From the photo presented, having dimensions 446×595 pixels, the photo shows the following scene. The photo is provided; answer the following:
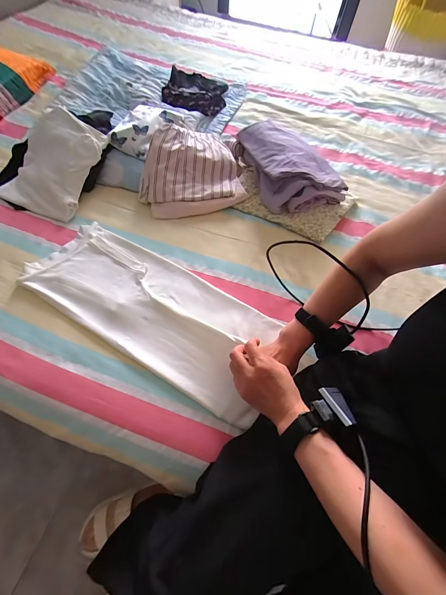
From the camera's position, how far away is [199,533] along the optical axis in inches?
13.80

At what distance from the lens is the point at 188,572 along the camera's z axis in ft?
1.145

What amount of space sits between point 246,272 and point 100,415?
1.272 feet

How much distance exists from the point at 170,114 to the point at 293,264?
0.563 metres

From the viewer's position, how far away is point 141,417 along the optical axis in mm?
481

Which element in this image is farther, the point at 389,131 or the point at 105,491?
the point at 389,131

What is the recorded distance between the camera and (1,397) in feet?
1.655

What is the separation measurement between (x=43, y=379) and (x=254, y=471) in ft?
1.288

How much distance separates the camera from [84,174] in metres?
0.696

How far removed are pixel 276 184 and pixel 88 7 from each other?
4.488 feet

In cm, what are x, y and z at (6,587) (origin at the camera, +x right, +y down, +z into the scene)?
(-51.4, 68.7, 67.4)

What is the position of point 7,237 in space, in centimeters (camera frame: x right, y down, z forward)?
(-49.4, -13.9, 64.4)

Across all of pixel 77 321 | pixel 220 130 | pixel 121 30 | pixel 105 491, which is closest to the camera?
pixel 77 321

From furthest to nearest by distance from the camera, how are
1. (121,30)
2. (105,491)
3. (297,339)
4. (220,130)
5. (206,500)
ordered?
(121,30), (220,130), (105,491), (297,339), (206,500)

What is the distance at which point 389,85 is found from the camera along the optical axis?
1.084 m

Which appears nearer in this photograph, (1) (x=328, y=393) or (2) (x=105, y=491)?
(1) (x=328, y=393)

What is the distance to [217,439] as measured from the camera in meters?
0.471

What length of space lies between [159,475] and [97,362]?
0.738ft

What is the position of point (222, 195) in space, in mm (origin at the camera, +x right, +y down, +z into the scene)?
(-1, -257, 698)

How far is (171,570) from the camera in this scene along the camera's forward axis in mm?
351

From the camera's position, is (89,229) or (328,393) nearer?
(328,393)

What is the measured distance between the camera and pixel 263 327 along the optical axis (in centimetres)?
55.5

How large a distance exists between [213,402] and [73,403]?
0.243 metres
